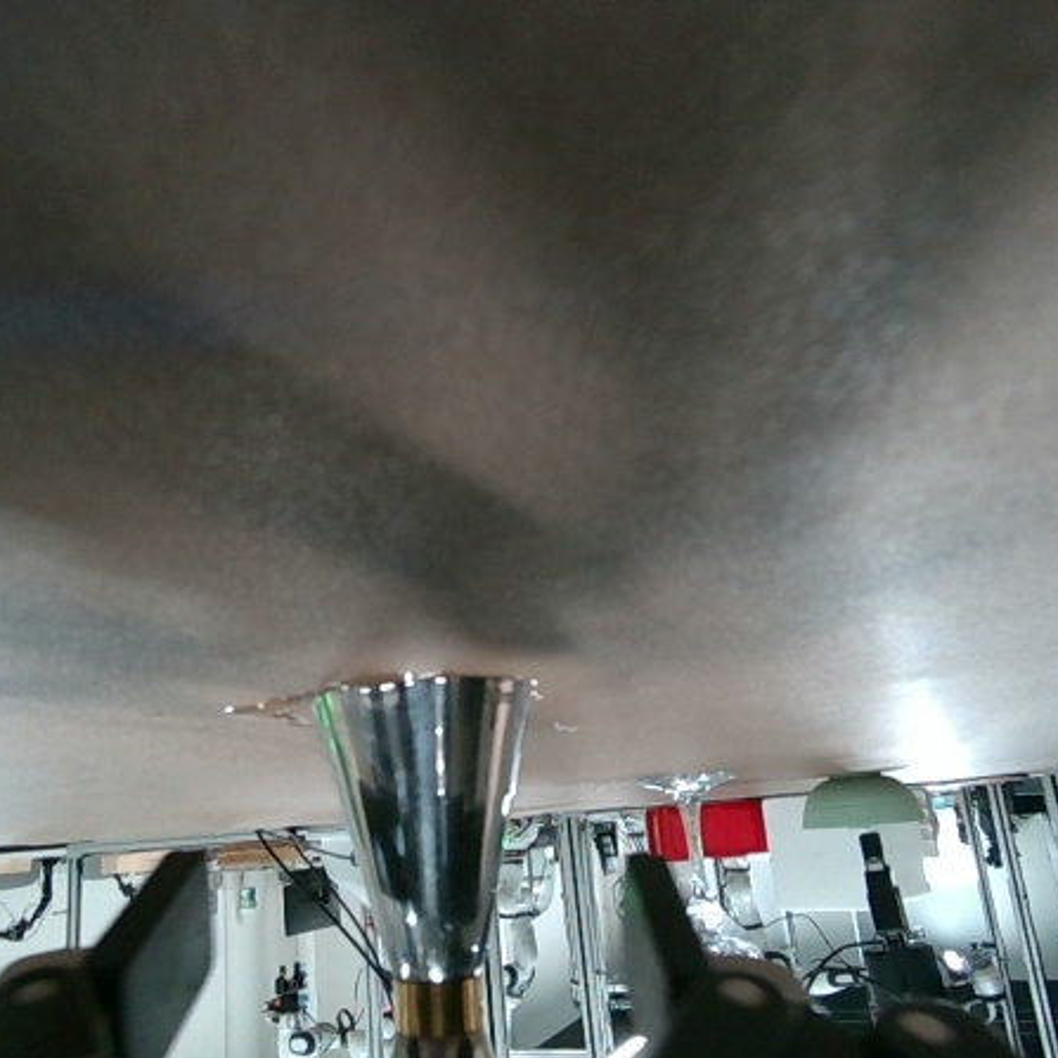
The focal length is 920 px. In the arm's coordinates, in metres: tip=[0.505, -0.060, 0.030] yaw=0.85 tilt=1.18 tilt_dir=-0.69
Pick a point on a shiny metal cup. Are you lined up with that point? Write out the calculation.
Shiny metal cup: pixel (424, 820)
Spot straight below the gripper: (397, 712)
Error right in the image ≈ 0.004 m
Error up in the image ≈ 0.021 m (as if seen from straight overhead; perspective puts the point's pixel below the landing spot)
Image right, in the arm's axes = (cos(yaw), sin(yaw)) = (cos(0.85), sin(0.85)) = (0.660, 0.751)
Image up, in the arm's axes = (-sin(yaw), cos(yaw)) = (-0.751, 0.660)
Move = error right × image right + error up × image up = 0.004 × (0.660, 0.751) + 0.021 × (-0.751, 0.660) = (-0.013, 0.017) m
New position = tip + move = (0.505, -0.060) + (-0.013, 0.017) = (0.492, -0.043) m
Length of the move = √((-0.013)² + 0.017²) = 0.021 m
Lined up (within 0.02 m)? 0.021 ≥ 0.02, so no
